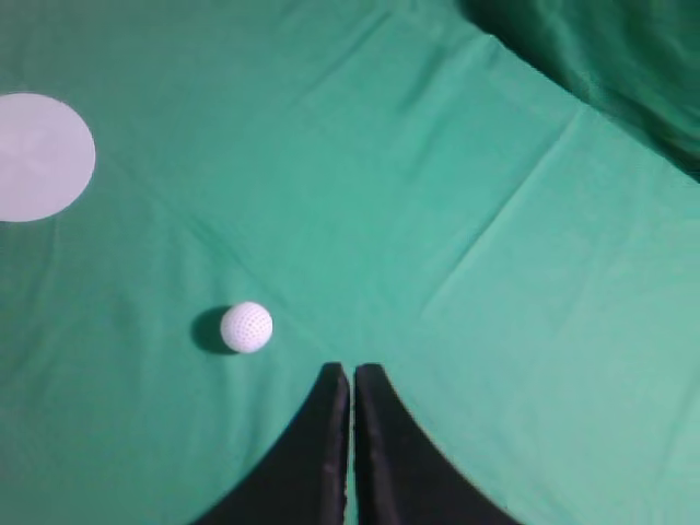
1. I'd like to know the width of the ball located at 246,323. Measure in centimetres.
4.1 cm.
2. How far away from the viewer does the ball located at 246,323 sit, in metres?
0.424 m.
